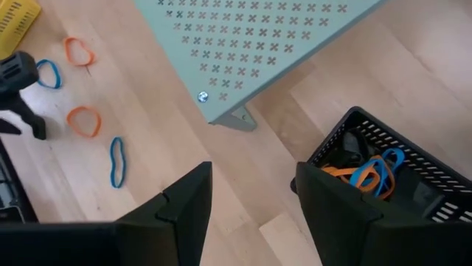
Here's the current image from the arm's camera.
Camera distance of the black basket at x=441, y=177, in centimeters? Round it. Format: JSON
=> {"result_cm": 24}
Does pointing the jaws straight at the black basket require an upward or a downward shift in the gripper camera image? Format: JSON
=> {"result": "down"}
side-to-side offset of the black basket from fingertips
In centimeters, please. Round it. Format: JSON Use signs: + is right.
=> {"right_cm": 20}
